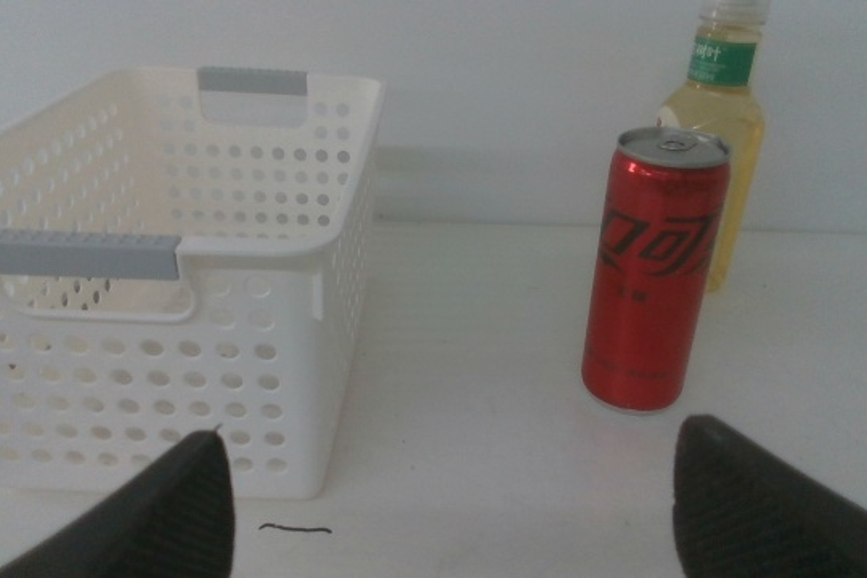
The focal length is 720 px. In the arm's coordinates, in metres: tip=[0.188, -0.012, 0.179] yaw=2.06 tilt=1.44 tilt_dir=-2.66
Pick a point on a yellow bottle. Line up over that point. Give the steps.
Yellow bottle: at (742, 134)
Going straight down, the gripper lands: below the picture
Offset right in the picture: about 0.196 m
Offset up in the picture: about 0.356 m
Picture right, in the arm's axes = (cos(yaw), sin(yaw)) = (cos(2.06), sin(2.06)) = (-0.470, 0.883)
Picture up, in the arm's axes = (-sin(yaw), cos(yaw)) = (-0.883, -0.470)
Move = offset right * picture right + offset up * picture up = 0.196 * (-0.470, 0.883) + 0.356 * (-0.883, -0.470) = (-0.406, 0.006) m
New position = tip + move = (0.188, -0.012) + (-0.406, 0.006) = (-0.218, -0.006) m
Distance to move = sqrt((-0.406)^2 + 0.006^2) = 0.406 m
Lined up to begin with (within 0.02 m)? 0.406 >= 0.02, so no
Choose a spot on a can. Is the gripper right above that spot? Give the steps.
Can: at (659, 275)
Going straight down, the gripper lands: below the picture
Offset right in the picture: about 0.111 m
Offset up in the picture: about 0.219 m
Picture right, in the arm's axes = (cos(yaw), sin(yaw)) = (cos(2.06), sin(2.06)) = (-0.470, 0.883)
Picture up, in the arm's axes = (-sin(yaw), cos(yaw)) = (-0.883, -0.470)
Move = offset right * picture right + offset up * picture up = 0.111 * (-0.470, 0.883) + 0.219 * (-0.883, -0.470) = (-0.246, -0.005) m
New position = tip + move = (0.188, -0.012) + (-0.246, -0.005) = (-0.058, -0.017) m
Distance to move = sqrt((-0.246)^2 + (-0.005)^2) = 0.246 m
Lined up (within 0.02 m)? 0.246 >= 0.02, so no
